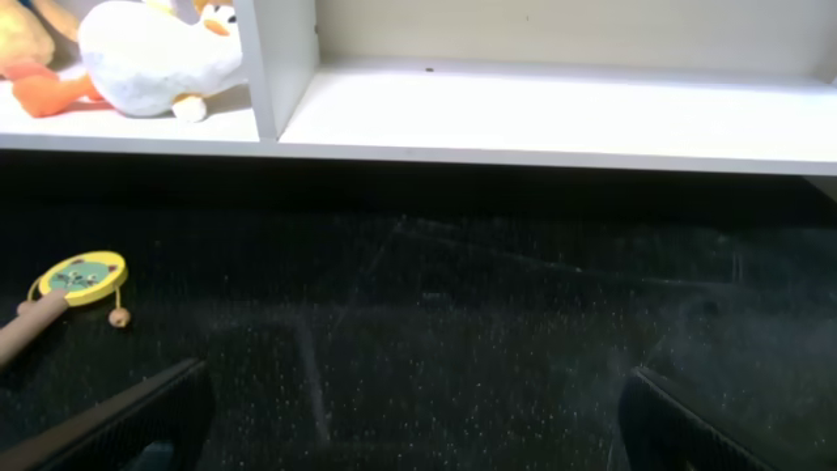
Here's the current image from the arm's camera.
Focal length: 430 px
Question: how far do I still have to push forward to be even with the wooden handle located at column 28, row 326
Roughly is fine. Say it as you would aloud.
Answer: twelve centimetres

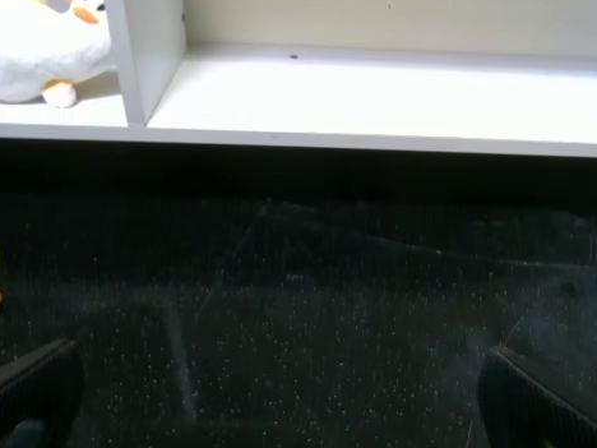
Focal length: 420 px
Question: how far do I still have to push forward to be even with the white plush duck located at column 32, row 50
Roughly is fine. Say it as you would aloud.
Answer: twenty-three centimetres

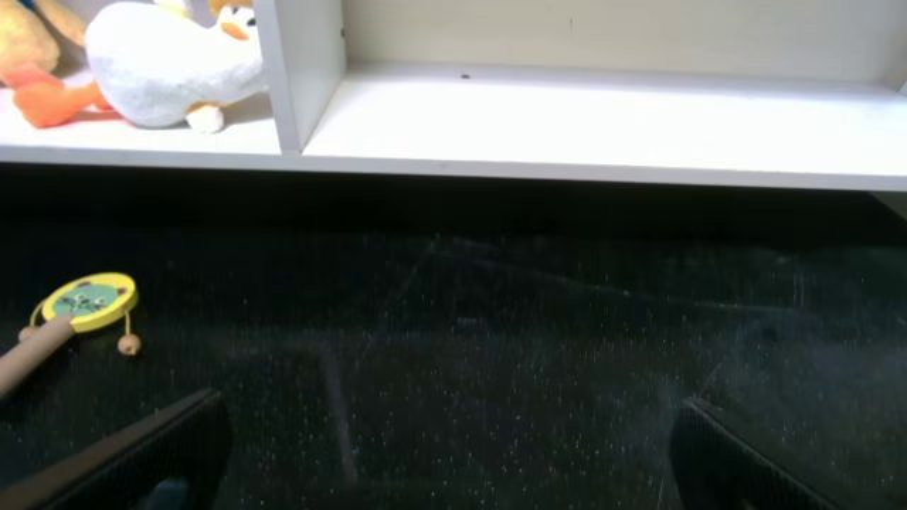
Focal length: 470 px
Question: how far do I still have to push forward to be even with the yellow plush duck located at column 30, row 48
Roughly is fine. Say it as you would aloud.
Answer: thirty centimetres

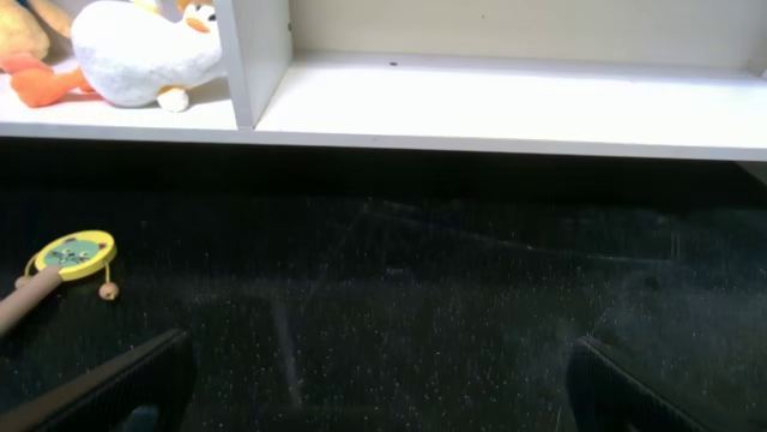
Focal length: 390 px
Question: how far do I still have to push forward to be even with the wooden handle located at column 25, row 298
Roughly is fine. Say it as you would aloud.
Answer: twelve centimetres

